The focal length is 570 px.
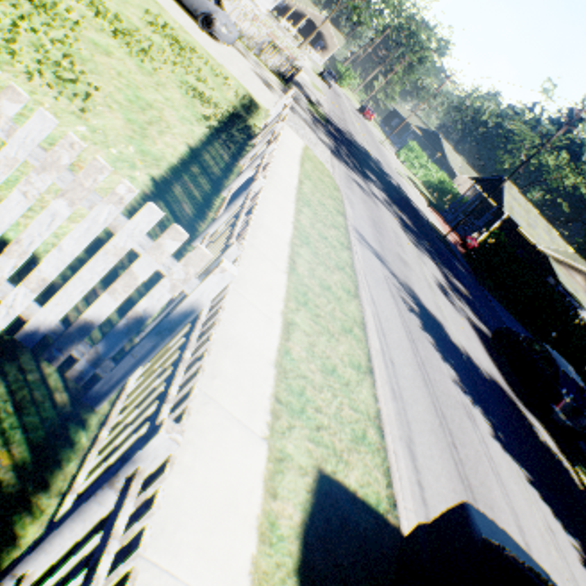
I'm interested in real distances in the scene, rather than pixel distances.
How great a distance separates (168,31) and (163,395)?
15.9 metres

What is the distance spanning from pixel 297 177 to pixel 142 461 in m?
13.0

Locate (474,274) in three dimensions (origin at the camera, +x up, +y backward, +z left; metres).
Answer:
(1.22, -35.40, -11.51)

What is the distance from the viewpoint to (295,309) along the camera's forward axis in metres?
8.75

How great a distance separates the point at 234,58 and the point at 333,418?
782 inches

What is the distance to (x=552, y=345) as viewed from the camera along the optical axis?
39818 mm

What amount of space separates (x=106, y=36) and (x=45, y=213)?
9083mm

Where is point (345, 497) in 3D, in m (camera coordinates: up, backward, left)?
(-2.03, -6.29, -0.58)

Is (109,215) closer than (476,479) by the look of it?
Yes

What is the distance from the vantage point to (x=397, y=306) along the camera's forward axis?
46.5ft

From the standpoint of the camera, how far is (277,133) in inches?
454

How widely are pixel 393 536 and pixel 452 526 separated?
52.7 inches

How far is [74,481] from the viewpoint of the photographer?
386cm

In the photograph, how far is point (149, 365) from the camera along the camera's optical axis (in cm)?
486

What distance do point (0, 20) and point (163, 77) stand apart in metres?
4.78

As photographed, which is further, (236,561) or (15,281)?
(15,281)

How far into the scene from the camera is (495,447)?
1199cm

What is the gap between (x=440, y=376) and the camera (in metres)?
12.6

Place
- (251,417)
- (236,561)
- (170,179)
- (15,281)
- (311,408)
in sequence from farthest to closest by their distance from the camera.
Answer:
(170,179) > (311,408) > (251,417) > (15,281) > (236,561)

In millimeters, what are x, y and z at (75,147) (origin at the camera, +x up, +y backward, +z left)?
(986, -3894, 1422)

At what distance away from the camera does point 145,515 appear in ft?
8.76

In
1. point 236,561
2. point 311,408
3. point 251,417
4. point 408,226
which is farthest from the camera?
point 408,226

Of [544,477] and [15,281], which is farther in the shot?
[544,477]
